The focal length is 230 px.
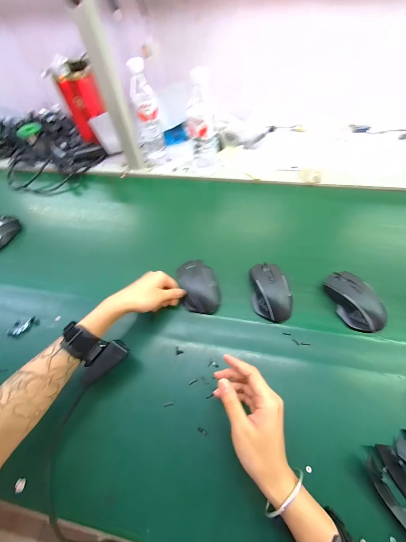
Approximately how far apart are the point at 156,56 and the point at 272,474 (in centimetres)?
92.6

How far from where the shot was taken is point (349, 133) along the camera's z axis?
72.2 cm

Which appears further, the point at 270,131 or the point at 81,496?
the point at 270,131

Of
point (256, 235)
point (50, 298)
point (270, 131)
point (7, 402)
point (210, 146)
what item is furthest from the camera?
point (256, 235)

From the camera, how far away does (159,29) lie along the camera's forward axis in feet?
1.950

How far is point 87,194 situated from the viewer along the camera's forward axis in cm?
68.1

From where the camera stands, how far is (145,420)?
0.335 m

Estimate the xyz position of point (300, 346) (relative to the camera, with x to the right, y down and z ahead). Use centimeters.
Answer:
(16.5, 12.8, 38.2)

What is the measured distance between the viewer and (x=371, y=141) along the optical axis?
0.696 meters

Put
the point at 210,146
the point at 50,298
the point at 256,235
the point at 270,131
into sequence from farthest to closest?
the point at 256,235, the point at 270,131, the point at 210,146, the point at 50,298

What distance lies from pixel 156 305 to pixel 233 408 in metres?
0.195

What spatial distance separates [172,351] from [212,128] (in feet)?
1.663

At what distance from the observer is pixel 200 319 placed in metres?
0.408

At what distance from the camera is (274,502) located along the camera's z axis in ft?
0.774

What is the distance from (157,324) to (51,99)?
1009 millimetres

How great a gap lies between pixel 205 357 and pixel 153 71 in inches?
30.95

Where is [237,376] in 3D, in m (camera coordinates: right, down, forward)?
(0.046, 0.139, 0.297)

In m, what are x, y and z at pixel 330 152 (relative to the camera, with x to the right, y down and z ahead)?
(0.407, -0.376, 0.716)

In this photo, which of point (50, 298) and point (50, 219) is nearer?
point (50, 298)

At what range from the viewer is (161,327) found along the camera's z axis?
0.412 meters

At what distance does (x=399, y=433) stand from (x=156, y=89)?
37.57 inches

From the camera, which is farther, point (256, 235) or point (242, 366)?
point (256, 235)

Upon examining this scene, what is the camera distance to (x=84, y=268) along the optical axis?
0.667 metres
